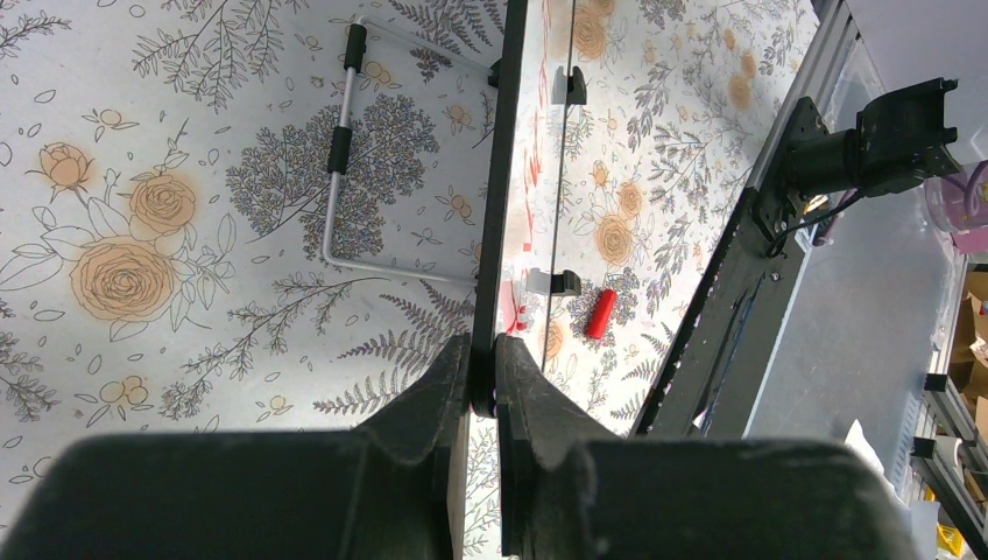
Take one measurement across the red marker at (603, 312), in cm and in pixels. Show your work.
Actual span ≈ 4.2 cm
Edges: (592, 338), (612, 291)
Apparent span = √((612 - 592)² + (338 - 291)²) = 51 px
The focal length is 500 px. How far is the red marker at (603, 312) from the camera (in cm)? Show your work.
Depth = focal length × actual span / apparent span = 500 × 4.2 / 51 = 41.2 cm
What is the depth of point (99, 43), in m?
0.233
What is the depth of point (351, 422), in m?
0.287
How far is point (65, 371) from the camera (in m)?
0.219
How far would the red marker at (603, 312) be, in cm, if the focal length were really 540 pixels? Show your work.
Depth = focal length × actual span / apparent span = 540 × 4.2 / 51 = 44.5 cm
